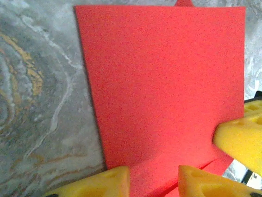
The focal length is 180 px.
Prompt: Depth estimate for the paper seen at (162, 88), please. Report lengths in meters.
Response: 0.09

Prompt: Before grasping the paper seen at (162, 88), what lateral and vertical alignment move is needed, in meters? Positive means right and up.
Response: (+0.00, +0.04)

